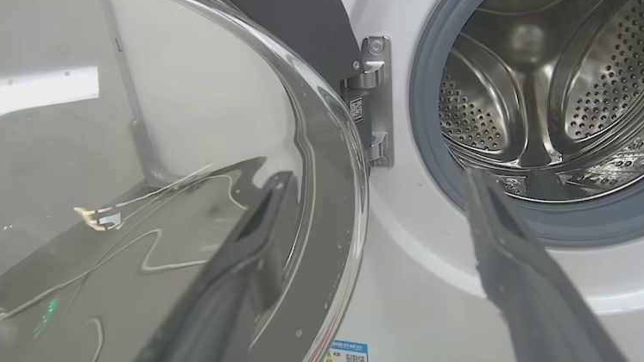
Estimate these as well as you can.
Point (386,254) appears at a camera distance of 0.507 m.
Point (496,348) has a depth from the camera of 0.523 m.
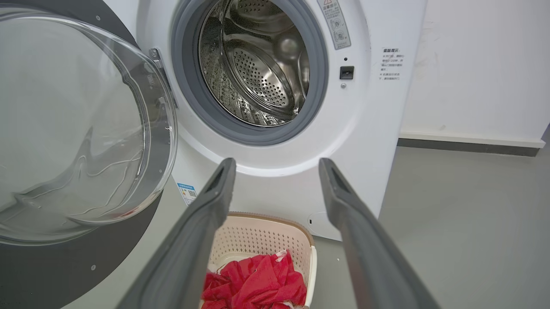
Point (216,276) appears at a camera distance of 0.528 m.
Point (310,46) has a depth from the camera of 0.360 m.
